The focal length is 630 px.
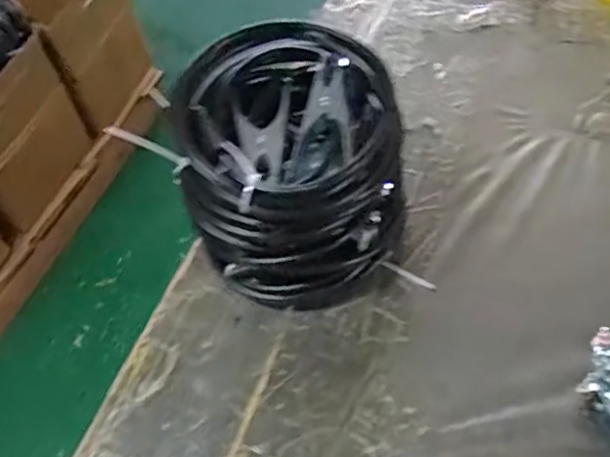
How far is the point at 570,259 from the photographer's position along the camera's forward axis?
61.6cm

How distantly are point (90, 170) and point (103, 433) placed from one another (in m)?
1.131

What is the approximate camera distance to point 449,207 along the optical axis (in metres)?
0.662

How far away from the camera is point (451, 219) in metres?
0.653

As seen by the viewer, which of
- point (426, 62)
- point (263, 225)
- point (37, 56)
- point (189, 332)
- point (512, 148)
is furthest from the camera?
point (37, 56)

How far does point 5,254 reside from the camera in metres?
1.410

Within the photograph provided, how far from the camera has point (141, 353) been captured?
586 mm

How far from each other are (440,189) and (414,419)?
0.255 m

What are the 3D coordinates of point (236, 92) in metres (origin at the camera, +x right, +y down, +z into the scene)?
(-0.061, -0.121, 0.564)

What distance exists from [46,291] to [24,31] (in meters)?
0.604

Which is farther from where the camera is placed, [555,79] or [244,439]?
[555,79]

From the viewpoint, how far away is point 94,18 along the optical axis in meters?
1.449

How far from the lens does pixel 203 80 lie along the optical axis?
1.799 ft

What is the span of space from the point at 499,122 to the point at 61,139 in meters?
1.072

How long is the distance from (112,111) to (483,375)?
1318mm

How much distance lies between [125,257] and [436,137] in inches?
40.07

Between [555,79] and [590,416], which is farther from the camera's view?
[555,79]

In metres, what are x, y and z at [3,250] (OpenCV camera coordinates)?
(-0.664, 0.050, 1.400)

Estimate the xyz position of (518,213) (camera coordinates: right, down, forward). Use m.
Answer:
(0.222, -0.016, 0.655)

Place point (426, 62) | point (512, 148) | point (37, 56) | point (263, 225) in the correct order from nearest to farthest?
point (263, 225) → point (512, 148) → point (426, 62) → point (37, 56)

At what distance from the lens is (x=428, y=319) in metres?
0.585

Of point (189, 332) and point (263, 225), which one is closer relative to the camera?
point (263, 225)

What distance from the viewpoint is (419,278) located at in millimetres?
611
